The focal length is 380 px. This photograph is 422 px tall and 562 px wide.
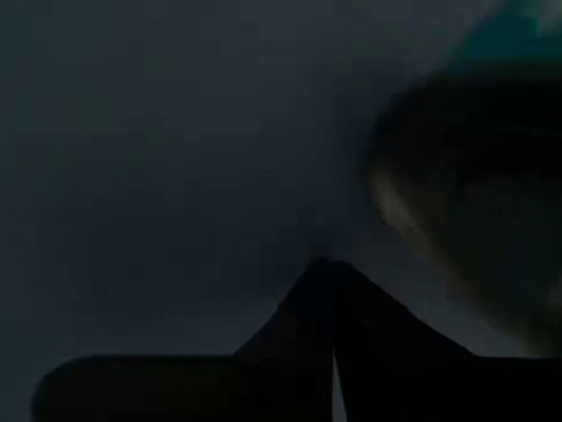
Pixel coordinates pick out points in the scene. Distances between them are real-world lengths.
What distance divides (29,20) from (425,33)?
4.30 inches

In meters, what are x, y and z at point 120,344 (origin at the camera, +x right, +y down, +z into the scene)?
(-0.047, 0.039, 0.111)

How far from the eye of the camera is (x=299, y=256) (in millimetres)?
122

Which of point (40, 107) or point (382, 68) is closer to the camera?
point (40, 107)

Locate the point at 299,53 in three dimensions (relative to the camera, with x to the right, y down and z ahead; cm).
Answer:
(0.5, -4.5, 10.9)

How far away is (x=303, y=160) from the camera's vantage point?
0.379 feet

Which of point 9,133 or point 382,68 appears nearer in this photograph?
point 9,133

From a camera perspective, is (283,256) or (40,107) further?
(283,256)

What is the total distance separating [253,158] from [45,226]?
0.057 m

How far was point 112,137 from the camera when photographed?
10.0cm

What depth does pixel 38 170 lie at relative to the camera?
0.096m

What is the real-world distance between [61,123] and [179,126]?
2.8 centimetres

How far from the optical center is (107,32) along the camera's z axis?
9.5 cm

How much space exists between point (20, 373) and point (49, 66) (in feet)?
0.265

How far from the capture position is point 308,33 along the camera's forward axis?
10.8 cm

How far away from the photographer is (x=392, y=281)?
0.135 m

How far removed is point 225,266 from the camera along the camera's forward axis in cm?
11.7
